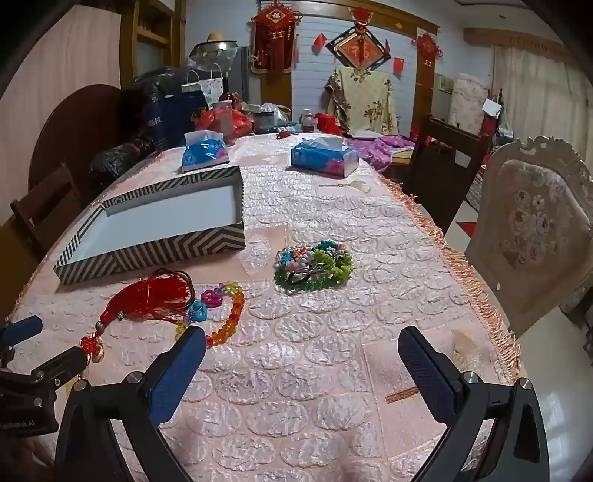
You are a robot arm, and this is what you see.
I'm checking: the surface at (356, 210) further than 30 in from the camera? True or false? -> False.
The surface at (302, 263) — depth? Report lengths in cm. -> 22.9 cm.
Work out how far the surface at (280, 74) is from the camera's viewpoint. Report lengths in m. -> 2.014 m.
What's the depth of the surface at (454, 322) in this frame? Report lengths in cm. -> 18.7 cm.
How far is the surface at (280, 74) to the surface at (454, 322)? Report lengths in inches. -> 116.0 in.
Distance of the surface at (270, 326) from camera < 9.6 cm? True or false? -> False.
